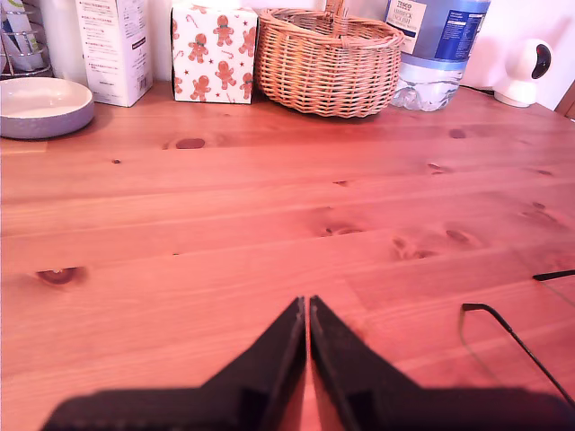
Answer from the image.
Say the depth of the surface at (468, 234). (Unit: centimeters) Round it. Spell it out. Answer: Forty-two centimetres.
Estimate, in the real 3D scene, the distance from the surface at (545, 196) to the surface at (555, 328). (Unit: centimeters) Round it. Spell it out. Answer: Twenty-four centimetres.
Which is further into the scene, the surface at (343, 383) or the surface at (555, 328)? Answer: The surface at (555, 328).
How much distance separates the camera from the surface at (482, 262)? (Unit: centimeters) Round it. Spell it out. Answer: Thirty-nine centimetres.
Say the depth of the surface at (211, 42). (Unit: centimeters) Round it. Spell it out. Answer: Fifty-six centimetres.
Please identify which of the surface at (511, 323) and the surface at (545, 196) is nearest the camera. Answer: The surface at (511, 323).
